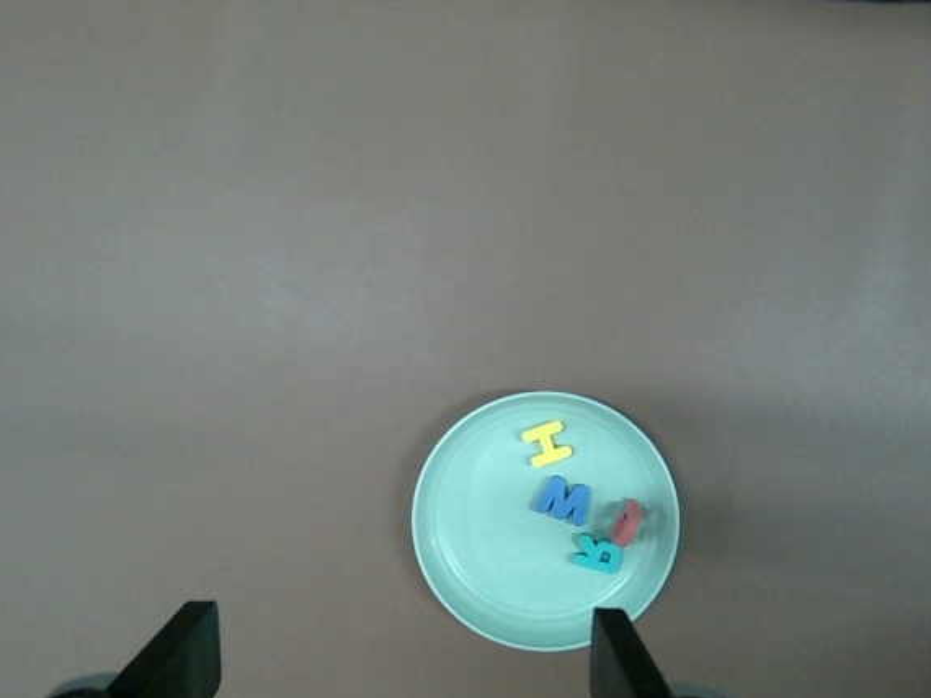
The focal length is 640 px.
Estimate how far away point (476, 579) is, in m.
0.50
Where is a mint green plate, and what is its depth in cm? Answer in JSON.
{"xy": [494, 556], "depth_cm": 50.4}
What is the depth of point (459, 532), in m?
0.50
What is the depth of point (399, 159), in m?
0.49
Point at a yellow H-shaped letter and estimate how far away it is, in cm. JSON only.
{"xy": [541, 434], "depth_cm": 49.0}
